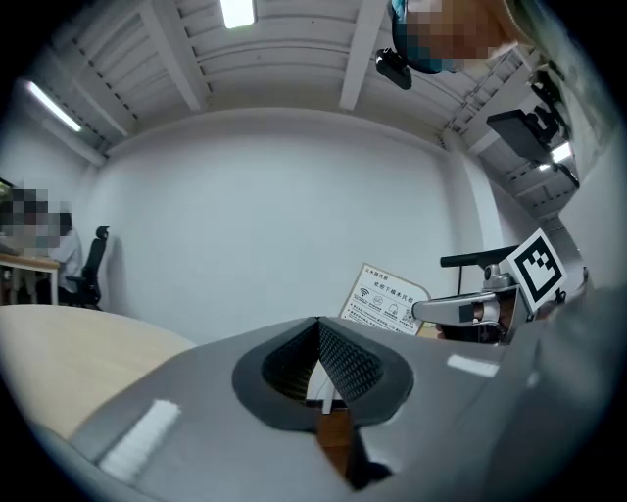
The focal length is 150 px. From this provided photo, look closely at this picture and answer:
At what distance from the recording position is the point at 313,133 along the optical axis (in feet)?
3.69

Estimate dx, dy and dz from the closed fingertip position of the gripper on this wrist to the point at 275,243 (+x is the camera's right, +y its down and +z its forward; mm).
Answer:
(-273, -92, 883)

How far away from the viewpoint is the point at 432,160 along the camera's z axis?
1.24 metres

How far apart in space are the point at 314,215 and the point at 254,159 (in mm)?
698

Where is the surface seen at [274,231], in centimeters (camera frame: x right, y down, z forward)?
(-27.5, -12.1, 100.2)

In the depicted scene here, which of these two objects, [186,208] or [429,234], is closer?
[186,208]

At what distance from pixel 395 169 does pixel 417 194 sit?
0.31m

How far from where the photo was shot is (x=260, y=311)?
3.044 feet

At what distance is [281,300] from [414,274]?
1.04 metres

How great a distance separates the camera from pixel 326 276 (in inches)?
39.11

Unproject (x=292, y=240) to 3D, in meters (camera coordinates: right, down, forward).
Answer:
(-0.151, -0.059, 1.004)

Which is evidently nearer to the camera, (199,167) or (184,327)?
(184,327)

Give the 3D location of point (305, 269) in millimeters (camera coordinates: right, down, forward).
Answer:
(-63, 134, 989)

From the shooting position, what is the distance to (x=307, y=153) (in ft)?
3.58

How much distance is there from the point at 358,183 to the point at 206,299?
4.765 ft

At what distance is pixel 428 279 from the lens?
3.447 feet

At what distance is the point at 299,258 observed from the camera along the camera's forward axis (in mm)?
994

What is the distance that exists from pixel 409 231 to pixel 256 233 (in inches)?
47.12

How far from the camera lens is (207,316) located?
888 mm

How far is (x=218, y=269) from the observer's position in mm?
937

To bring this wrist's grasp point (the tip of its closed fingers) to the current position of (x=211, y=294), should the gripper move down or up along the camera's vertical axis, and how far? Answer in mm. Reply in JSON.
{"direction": "down", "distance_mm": 273}

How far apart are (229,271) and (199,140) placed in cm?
133.5

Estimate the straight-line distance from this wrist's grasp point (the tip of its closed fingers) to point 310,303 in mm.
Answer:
907

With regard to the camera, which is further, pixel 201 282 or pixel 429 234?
pixel 429 234

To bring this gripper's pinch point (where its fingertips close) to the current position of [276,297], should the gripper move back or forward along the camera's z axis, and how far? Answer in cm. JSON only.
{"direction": "forward", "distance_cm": 83.9}
